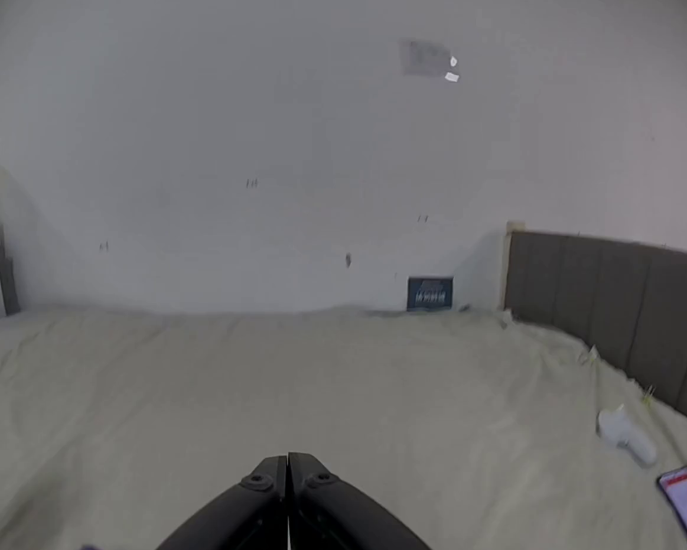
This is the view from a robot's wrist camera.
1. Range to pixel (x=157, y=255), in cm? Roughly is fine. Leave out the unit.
115
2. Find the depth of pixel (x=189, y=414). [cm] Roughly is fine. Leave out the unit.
47
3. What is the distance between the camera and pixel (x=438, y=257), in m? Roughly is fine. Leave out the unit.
1.23
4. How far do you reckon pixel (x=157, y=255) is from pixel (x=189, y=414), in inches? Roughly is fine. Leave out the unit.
35
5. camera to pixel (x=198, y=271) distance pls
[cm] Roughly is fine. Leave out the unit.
117
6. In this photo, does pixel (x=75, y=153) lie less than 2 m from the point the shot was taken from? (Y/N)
Y
